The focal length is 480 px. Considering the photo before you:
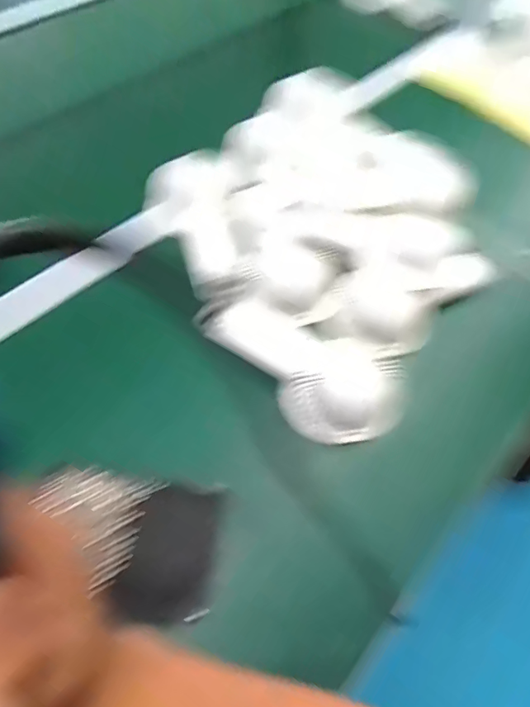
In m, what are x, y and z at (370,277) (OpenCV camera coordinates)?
(0.102, -0.073, 0.467)

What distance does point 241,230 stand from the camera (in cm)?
48.0

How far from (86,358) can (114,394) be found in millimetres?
74

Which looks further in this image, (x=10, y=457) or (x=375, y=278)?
(x=10, y=457)

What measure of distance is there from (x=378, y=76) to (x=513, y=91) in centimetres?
23.5

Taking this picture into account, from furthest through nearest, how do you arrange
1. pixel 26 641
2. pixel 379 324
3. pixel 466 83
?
pixel 466 83
pixel 379 324
pixel 26 641

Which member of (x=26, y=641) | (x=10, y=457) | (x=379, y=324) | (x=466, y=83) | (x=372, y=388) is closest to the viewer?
(x=26, y=641)

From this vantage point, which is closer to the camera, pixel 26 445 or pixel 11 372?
pixel 11 372

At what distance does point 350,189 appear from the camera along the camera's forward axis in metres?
0.49

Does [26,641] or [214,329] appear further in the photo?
[214,329]

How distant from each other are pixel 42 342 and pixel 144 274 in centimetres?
11.6

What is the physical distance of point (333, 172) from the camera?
1.646 feet

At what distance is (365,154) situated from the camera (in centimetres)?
52.8

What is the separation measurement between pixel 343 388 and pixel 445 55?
60.8cm

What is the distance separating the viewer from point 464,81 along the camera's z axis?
2.400 feet

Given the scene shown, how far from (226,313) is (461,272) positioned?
0.23m

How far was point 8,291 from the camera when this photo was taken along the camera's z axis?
0.46 metres

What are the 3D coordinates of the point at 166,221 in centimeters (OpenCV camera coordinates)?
(-10.5, -14.1, 51.6)

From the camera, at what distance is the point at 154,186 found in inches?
19.06

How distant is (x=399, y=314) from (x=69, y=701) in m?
0.39

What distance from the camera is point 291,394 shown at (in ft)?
1.34

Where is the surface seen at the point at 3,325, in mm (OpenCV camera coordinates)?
(-272, -30, 503)

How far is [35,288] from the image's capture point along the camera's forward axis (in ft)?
1.60
